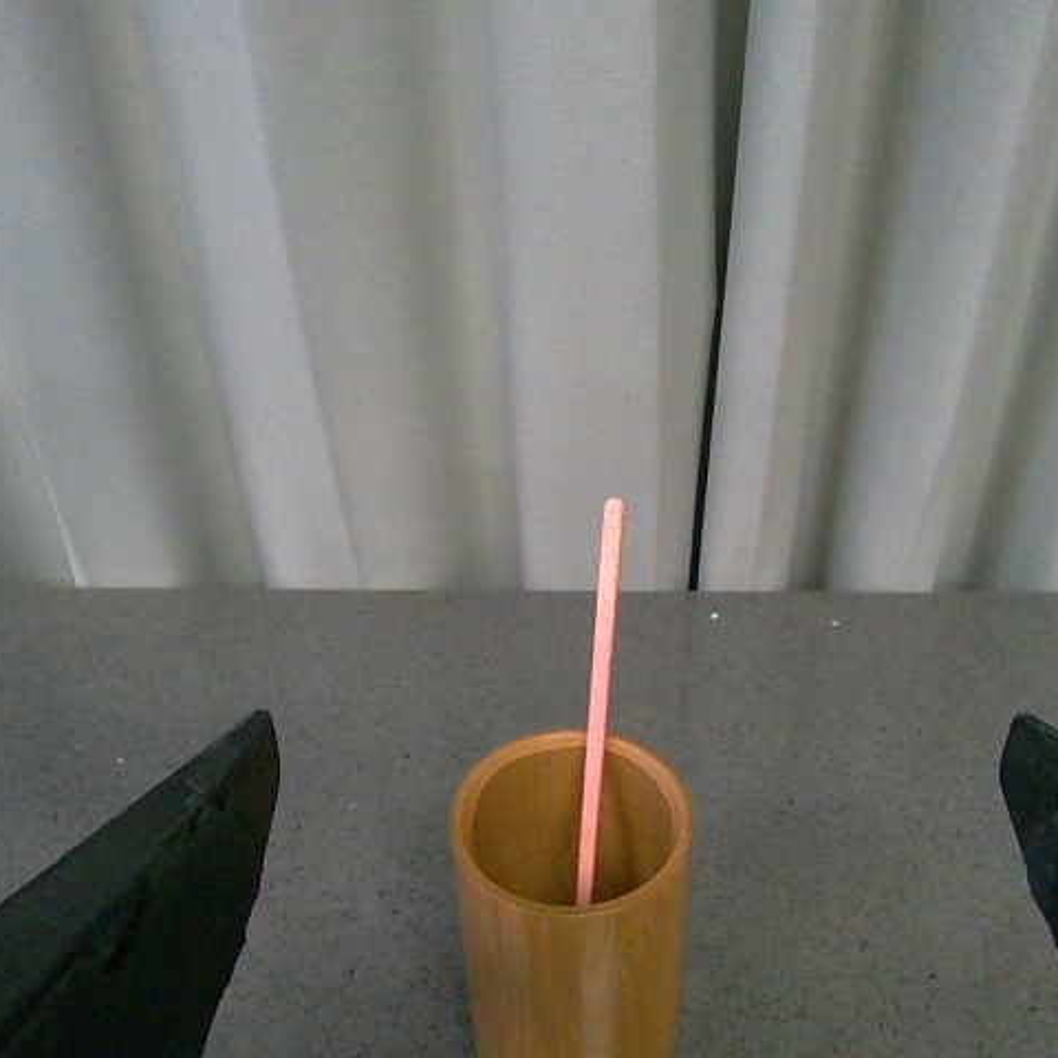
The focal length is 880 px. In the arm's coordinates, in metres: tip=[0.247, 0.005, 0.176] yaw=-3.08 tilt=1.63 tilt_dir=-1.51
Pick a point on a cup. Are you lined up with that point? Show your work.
Cup: at (567, 979)
Where the gripper would land, going straight down: below the image
Gap right in the image: about -0.009 m
Gap up in the image: about 0.100 m
Image right, in the arm's axes = (cos(yaw), sin(yaw)) = (cos(-3.08), sin(-3.08)) = (-0.998, -0.062)
Image up, in the arm's axes = (-sin(yaw), cos(yaw)) = (0.062, -0.998)
Move = gap right * image right + gap up * image up = -0.009 * (-0.998, -0.062) + 0.100 * (0.062, -0.998) = (0.015, -0.099) m
Goal = tip + move = (0.247, 0.005) + (0.015, -0.099) = (0.262, -0.094) m
Length of the move = sqrt(0.015^2 + (-0.099)^2) = 0.100 m
Lined up (within 0.02 m)? 0.100 >= 0.02, so no
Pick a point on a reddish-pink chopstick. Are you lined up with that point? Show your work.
Reddish-pink chopstick: at (611, 530)
Where the gripper would land, going straight down: below the image
Gap right in the image: about 0.009 m
Gap up in the image: about 0.198 m
Image right, in the arm's axes = (cos(yaw), sin(yaw)) = (cos(-3.08), sin(-3.08)) = (-0.998, -0.062)
Image up, in the arm's axes = (-sin(yaw), cos(yaw)) = (0.062, -0.998)
Move = gap right * image right + gap up * image up = 0.009 * (-0.998, -0.062) + 0.198 * (0.062, -0.998) = (0.003, -0.198) m
Goal = tip + move = (0.247, 0.005) + (0.003, -0.198) = (0.250, -0.193) m
Length of the move = sqrt(0.003^2 + (-0.198)^2) = 0.198 m
Lined up (within 0.02 m)? 0.198 >= 0.02, so no
